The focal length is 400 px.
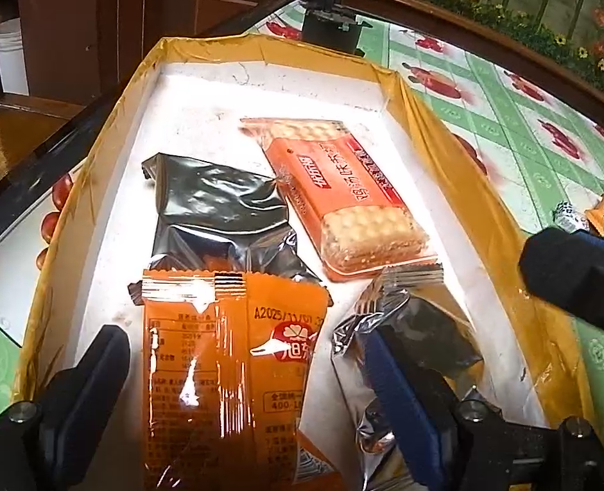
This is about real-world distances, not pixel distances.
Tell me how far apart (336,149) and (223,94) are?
4.00 inches

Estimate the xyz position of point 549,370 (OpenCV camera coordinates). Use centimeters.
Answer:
(10.4, 5.2, 13.4)

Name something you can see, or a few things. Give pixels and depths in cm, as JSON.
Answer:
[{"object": "dark foil packet", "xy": [219, 211], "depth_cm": 15.3}, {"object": "orange snack packet", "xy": [232, 391], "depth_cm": 11.3}, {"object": "cracker pack", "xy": [341, 192], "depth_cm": 19.4}]

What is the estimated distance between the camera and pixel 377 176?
0.701 feet

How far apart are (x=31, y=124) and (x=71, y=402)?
0.774 m

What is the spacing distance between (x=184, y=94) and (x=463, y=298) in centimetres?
22.0

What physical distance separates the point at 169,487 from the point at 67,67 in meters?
1.615

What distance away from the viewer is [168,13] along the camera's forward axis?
1.206m

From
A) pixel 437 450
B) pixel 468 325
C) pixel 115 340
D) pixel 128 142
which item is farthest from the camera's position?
pixel 128 142

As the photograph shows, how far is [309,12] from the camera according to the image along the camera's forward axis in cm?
33.8

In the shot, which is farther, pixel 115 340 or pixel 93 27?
pixel 93 27

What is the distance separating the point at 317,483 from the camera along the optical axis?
0.112 m

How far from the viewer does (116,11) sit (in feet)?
3.640

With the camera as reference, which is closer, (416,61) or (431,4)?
(416,61)

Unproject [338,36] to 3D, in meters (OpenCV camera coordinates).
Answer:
(0.040, -0.195, 0.335)

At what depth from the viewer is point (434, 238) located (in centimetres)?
22.6

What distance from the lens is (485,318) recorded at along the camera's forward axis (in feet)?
0.581

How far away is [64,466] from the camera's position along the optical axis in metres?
0.058
